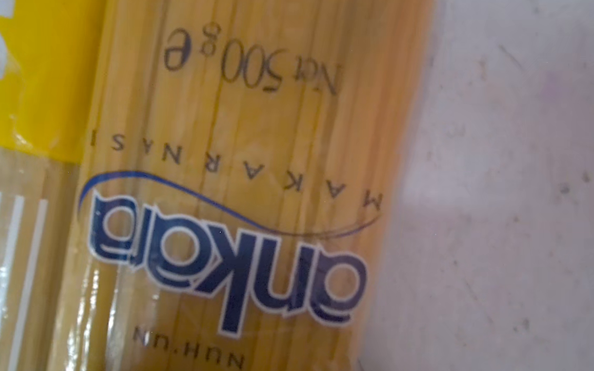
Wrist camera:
Is it the spot at column 142, row 220 or the spot at column 392, row 342 that's closer to the camera? -> The spot at column 142, row 220
Estimate the distance between the camera and the spot at column 585, row 11. Roughly is fine. -> 11 centimetres
Can you see whether the spot at column 524, row 216 or the spot at column 167, row 206 is farther from the camera? -> The spot at column 524, row 216
Say whether the spot at column 399, row 267 is located less than 5.2 centimetres from the camera that shot this. -> No
How far into the scene is the spot at column 4, row 245, counting from the camera? Roughly is fine. -> 8 centimetres
